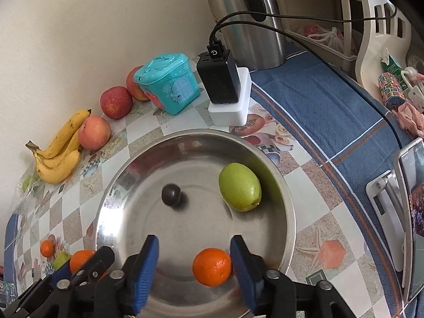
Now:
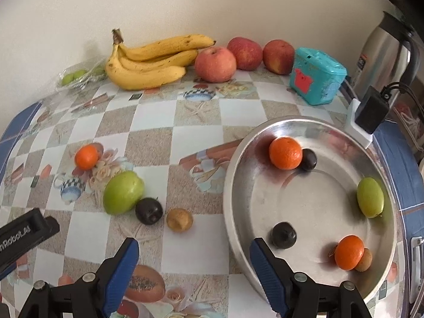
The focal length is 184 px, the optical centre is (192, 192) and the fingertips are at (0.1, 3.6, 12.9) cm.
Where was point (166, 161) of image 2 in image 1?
[81, 235]
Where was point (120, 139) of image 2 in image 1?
[59, 227]
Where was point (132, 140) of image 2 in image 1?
[64, 226]
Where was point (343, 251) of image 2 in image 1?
[196, 270]
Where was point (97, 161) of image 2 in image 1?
[54, 248]
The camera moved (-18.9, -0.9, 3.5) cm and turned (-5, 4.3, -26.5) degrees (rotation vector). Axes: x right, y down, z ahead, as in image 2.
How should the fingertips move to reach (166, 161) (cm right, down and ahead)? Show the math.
Match in image 1: (81, 235)
Lens distortion: too large to triangulate
Depth by eye ≈ 22.4 cm
Right of the camera = (x - centre x) · depth / focal length = (166 - 192) · 22.4 / 184 = -3.2 cm
Down from the camera = (y - centre y) · depth / focal length = (161 - 192) · 22.4 / 184 = -3.8 cm
Offset = (right, down, depth) - fingertips = (-3.2, -3.8, 22.4) - (0.1, 3.6, 12.9) = (-3.3, -7.4, 9.5) cm
Between the fingers? no
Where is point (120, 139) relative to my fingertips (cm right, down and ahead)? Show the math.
Match in image 1: (59, 227)
Lens distortion: too large to triangulate
Depth by eye ≈ 24.9 cm
Right of the camera ≈ -10.8 cm
Down from the camera ≈ -7.9 cm
Offset = (right, down, depth) - fingertips = (-10.8, -7.9, 24.9) - (0.1, 3.6, 12.9) = (-10.9, -11.5, 12.0) cm
Between the fingers? no
